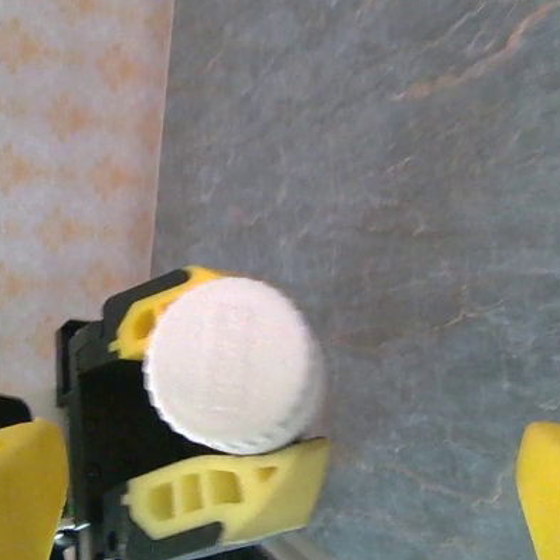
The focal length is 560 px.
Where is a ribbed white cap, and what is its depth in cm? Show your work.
Position in the image: (236, 376)
Edges: (192, 289), (272, 449)
Size in pixels = sqrt((272 - 192)**2 + (449 - 289)**2) = 179 px
Actual size ~ 4.4 cm
Distance from the camera = focal length * actual size / size in pixels = 560 * 4.4 / 179 = 13.8 cm
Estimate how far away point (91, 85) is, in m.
0.701
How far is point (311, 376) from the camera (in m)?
0.133
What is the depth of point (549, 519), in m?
0.084
